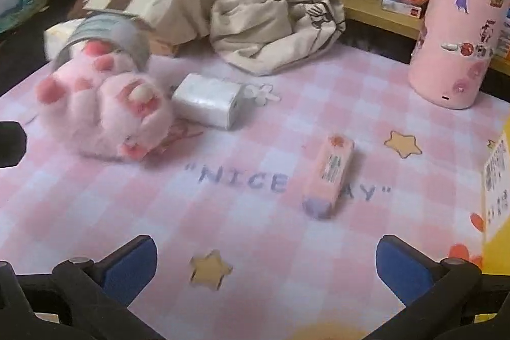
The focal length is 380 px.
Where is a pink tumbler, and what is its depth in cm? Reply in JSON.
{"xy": [461, 26], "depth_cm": 31.1}
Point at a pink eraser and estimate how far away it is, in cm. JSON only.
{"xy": [329, 175], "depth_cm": 26.3}
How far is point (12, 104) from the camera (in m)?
0.325
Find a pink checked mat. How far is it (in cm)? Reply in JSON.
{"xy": [276, 227], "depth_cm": 24.8}
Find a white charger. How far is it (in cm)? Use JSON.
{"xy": [209, 101], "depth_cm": 30.3}
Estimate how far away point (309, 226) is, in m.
0.250
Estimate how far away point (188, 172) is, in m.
0.278
